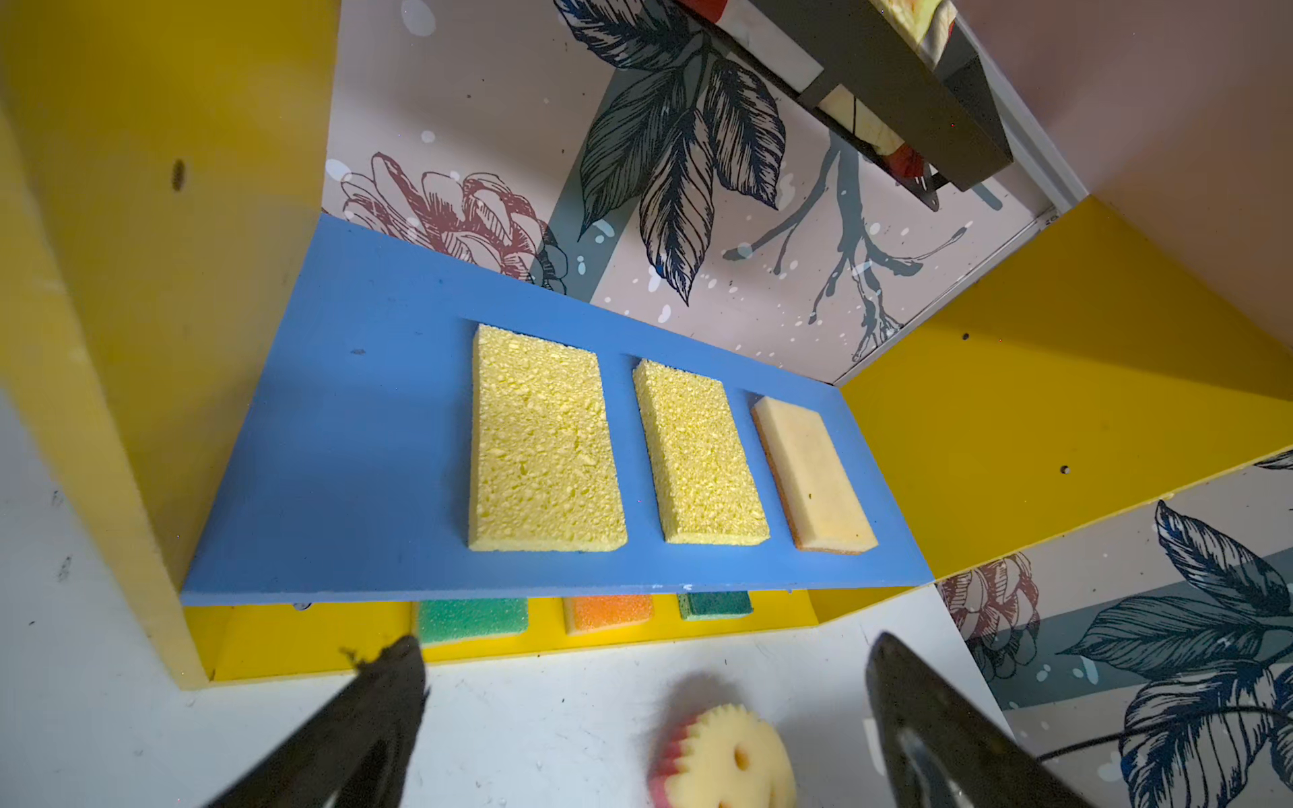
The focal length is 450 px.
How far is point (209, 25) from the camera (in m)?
0.090
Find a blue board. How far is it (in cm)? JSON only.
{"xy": [339, 514], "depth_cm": 18.4}
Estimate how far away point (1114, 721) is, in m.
0.560
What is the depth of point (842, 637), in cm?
50.8
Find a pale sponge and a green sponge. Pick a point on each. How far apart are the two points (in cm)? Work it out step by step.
Pale sponge: at (545, 483), depth ≈ 22.6 cm
Green sponge: at (451, 621), depth ≈ 28.6 cm
Gap across the image ≈ 11.7 cm
Depth gap = 28.6 − 22.6 = 6.0 cm
Distance = √(gap across the image² + depth gap²) = √(11.7² + 6.0²) = 13.1 cm
